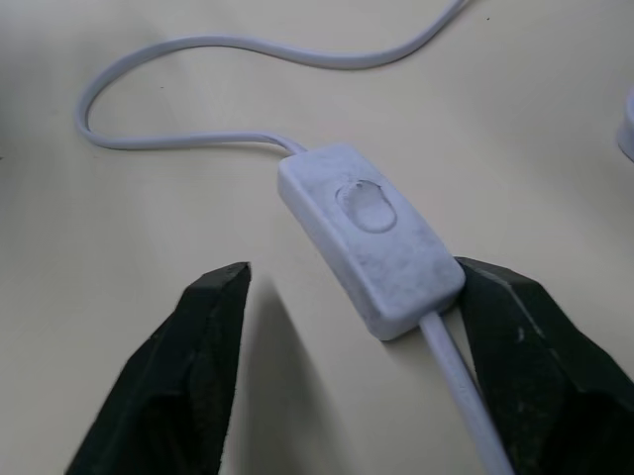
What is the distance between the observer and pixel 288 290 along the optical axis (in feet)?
0.373

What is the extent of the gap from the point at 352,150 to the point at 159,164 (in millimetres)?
78

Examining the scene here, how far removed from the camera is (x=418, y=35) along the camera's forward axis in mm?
175

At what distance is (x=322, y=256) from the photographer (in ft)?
0.352

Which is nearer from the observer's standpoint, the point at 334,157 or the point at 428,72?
the point at 334,157

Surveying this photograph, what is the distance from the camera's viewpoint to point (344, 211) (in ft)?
0.337

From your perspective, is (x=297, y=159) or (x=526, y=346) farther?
(x=297, y=159)

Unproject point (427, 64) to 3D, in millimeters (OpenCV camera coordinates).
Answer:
(49, -74, 166)

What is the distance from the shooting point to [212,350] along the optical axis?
0.069m

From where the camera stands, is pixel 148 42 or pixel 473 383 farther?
pixel 148 42

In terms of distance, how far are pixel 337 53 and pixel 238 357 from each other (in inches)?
5.60

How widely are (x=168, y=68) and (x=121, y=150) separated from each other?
0.055 meters

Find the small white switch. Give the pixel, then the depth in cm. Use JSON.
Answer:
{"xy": [368, 233], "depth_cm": 9.9}

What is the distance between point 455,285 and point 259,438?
6.0cm

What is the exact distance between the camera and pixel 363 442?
0.090 meters

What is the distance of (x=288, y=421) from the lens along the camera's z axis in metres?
0.095

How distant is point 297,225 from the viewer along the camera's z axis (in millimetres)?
126

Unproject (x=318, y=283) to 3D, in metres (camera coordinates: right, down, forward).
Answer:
(0.002, 0.013, 0.113)
